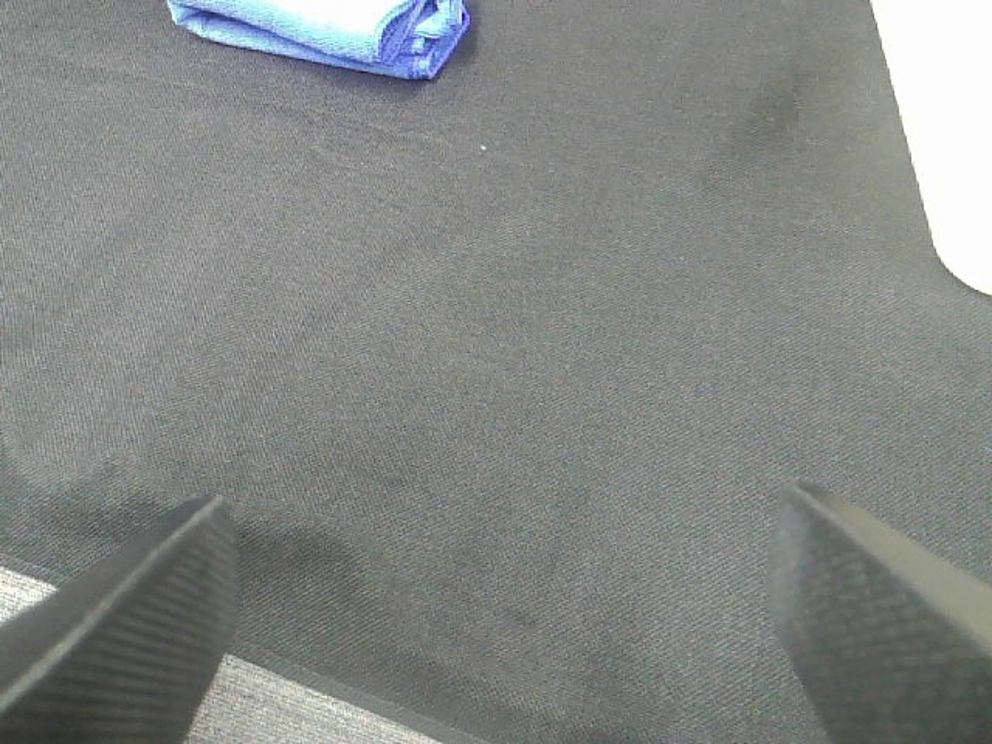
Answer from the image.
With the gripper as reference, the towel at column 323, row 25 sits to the left.
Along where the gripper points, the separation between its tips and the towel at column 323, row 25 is 40 cm.
